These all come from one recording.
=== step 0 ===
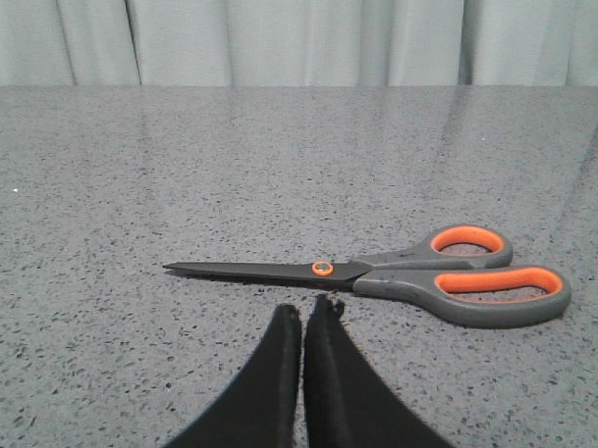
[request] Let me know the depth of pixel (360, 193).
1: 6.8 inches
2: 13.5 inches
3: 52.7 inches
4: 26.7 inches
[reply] 2
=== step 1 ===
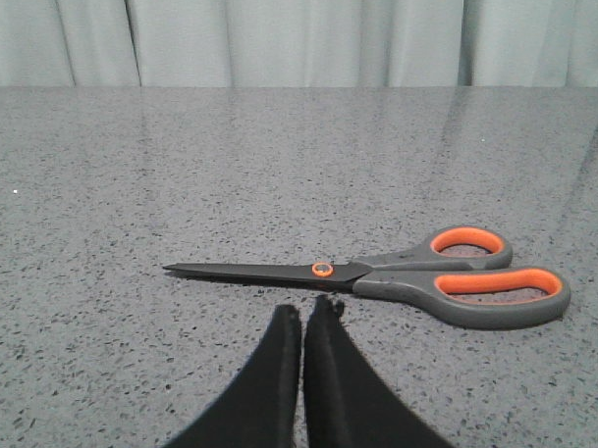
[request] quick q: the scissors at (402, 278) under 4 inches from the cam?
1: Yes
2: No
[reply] 2
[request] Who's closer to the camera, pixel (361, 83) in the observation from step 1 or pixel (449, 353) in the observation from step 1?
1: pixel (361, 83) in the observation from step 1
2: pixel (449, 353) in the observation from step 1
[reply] 2
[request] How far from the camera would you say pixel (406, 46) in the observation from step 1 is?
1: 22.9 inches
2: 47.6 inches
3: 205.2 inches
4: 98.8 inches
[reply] 1
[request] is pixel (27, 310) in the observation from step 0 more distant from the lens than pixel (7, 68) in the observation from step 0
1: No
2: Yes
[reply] 1
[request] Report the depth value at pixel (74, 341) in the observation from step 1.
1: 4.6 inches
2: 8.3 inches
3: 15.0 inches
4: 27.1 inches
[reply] 2
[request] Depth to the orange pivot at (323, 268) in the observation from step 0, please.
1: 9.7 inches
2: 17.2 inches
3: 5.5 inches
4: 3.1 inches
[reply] 1
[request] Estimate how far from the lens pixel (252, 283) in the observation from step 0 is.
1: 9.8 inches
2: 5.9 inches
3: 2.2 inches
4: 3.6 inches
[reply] 1
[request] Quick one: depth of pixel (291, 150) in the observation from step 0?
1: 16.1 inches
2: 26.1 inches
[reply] 1
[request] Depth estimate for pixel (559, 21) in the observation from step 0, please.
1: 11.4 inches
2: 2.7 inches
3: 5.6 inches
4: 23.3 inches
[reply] 4
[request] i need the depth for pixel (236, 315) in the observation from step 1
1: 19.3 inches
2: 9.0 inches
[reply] 2
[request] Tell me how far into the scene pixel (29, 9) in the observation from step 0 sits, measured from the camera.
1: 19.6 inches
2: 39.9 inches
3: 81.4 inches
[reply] 1
